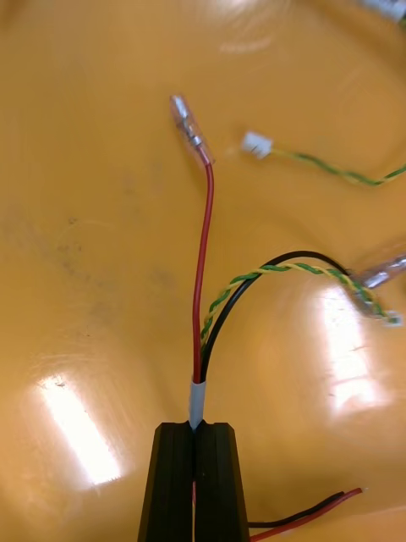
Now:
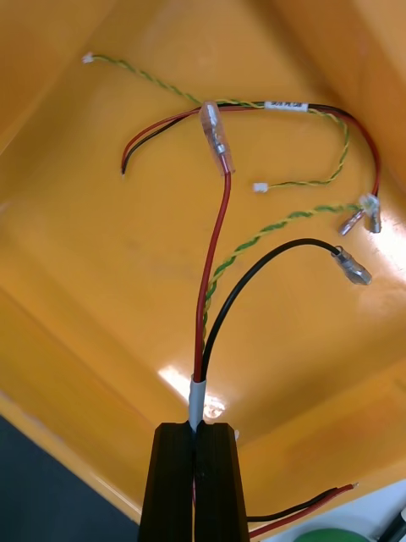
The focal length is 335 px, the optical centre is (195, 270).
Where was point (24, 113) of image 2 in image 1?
out of view
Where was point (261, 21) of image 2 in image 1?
out of view
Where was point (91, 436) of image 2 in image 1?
out of view
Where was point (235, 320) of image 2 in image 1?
[129, 373]
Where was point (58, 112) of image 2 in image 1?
out of view
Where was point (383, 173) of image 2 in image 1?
out of view
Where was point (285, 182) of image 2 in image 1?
[304, 154]
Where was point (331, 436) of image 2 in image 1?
out of view
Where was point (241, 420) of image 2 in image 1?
[85, 538]
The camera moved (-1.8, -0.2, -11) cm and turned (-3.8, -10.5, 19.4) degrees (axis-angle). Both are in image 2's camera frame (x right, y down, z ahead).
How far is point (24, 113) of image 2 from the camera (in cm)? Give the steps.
In image 1: out of view, so can't triangulate
Depth by eye: about 20.7 cm
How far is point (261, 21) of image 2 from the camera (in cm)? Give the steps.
In image 1: out of view, so can't triangulate
Depth by eye: about 17.9 cm
